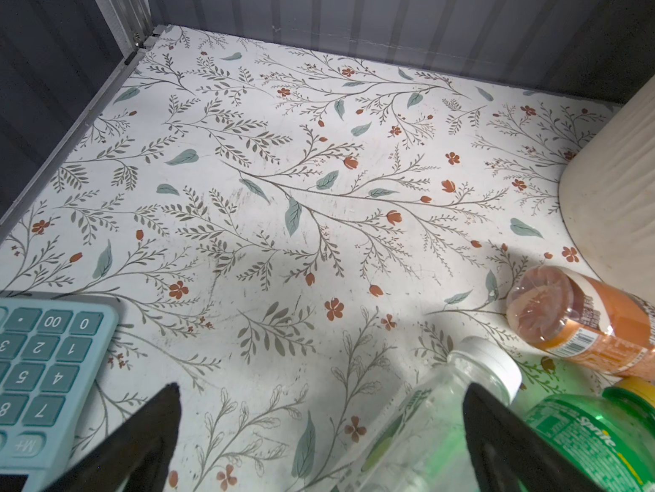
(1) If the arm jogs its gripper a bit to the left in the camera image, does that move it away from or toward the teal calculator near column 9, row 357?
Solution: toward
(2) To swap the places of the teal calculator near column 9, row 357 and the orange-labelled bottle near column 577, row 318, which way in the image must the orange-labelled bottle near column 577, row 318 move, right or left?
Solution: left
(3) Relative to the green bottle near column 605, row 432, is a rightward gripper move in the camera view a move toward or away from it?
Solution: toward
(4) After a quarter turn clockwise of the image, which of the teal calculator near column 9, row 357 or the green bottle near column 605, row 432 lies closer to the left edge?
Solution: the green bottle
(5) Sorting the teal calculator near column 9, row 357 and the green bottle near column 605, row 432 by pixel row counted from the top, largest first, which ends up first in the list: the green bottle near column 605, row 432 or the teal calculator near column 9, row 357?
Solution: the green bottle
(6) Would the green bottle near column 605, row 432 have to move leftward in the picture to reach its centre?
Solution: yes
